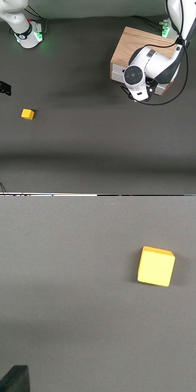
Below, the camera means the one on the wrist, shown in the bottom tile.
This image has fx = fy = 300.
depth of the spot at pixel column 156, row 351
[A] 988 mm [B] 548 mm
B
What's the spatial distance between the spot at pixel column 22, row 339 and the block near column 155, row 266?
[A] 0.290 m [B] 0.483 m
A
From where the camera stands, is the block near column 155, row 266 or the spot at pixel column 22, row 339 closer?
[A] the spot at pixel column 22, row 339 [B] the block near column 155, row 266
B
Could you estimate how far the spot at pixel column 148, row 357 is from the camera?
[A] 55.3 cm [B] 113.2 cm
A
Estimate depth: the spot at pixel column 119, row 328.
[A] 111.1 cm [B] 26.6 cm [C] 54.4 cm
C
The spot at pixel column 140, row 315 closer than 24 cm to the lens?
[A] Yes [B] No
B
